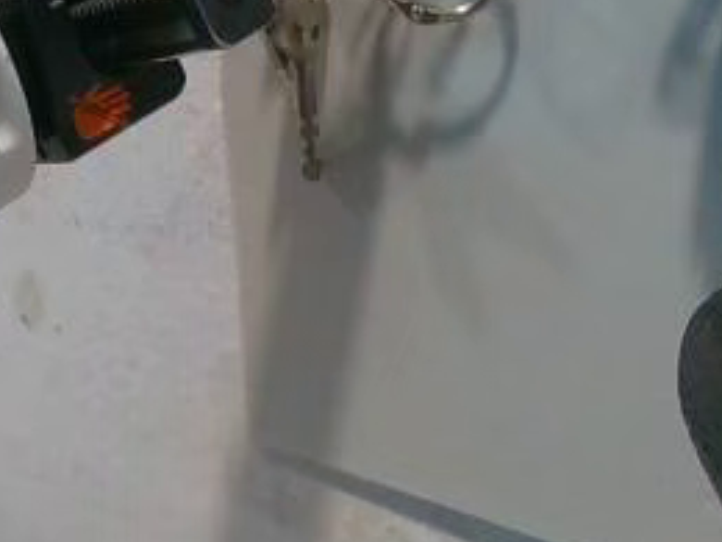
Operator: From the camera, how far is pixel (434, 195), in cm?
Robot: 27.9 cm.
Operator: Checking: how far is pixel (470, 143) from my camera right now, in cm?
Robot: 26.7 cm.
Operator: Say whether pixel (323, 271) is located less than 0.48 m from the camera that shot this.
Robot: Yes.
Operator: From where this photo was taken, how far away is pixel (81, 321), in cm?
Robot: 44.2 cm.
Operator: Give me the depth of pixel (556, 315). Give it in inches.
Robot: 10.2 in.
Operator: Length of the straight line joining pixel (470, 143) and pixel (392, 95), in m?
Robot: 0.028 m.
